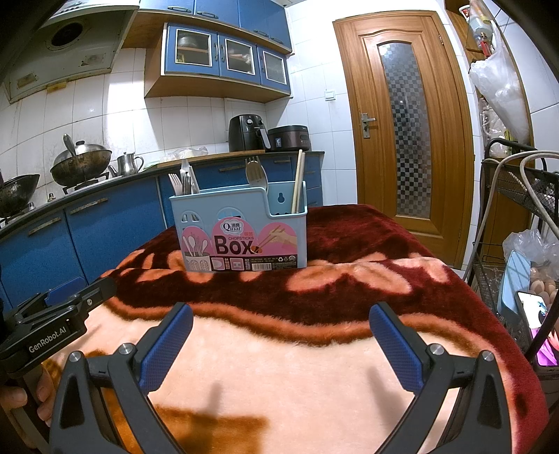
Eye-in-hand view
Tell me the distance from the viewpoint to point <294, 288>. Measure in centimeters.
Around 23.0cm
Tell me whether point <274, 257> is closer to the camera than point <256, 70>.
Yep
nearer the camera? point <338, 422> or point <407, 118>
Point <338, 422>
